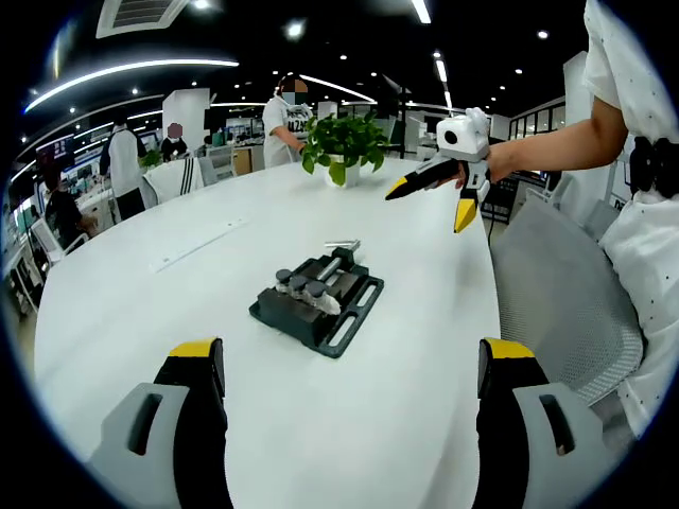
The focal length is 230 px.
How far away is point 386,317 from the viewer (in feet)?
0.930

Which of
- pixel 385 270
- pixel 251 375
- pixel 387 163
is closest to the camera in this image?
pixel 251 375

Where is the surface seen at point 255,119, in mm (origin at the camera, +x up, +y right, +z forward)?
(3615, -2620, 5283)

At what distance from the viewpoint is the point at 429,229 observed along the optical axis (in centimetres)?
53.2

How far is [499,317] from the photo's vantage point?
0.268 m

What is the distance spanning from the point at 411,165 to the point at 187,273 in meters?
1.526

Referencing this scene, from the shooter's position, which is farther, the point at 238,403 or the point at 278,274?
the point at 278,274

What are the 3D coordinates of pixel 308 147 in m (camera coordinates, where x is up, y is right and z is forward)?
(0.366, -0.145, 0.775)

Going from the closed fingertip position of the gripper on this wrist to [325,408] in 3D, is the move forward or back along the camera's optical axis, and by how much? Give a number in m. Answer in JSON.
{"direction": "forward", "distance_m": 0.056}

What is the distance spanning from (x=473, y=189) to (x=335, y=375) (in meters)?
0.295

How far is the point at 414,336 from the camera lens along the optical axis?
25.3 centimetres

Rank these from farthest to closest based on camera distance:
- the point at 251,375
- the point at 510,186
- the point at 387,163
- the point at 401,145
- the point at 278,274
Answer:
the point at 510,186, the point at 401,145, the point at 387,163, the point at 278,274, the point at 251,375

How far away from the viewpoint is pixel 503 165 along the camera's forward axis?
283mm

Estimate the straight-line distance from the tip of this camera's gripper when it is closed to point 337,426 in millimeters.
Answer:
114

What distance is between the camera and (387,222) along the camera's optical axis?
0.566 m

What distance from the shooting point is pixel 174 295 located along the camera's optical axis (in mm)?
292

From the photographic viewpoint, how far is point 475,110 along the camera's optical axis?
0.837 feet

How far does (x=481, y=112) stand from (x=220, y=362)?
1.325 feet

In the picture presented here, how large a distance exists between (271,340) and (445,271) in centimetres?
30.6

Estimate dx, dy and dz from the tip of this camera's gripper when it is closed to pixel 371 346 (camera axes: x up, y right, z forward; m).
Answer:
(-0.059, 0.025, 0.127)

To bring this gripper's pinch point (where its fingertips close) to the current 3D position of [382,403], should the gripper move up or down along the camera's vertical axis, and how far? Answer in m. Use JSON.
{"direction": "down", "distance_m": 0.095}

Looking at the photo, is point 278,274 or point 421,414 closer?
point 421,414

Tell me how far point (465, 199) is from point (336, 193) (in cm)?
56.3

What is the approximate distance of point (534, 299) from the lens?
0.786 feet

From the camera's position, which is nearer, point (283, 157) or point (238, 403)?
point (238, 403)

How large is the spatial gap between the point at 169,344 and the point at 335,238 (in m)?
0.378

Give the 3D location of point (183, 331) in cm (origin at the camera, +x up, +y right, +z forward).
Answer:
(-11.8, -22.7, 23.2)
